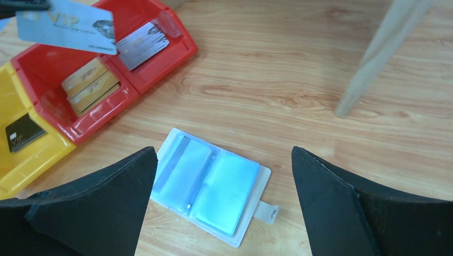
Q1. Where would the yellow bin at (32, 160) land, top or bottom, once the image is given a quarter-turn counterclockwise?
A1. Bottom

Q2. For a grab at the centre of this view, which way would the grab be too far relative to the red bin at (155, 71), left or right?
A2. Right

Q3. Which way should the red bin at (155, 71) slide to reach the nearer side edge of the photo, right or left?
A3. Left

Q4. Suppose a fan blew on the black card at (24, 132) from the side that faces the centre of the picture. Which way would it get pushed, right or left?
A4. Left

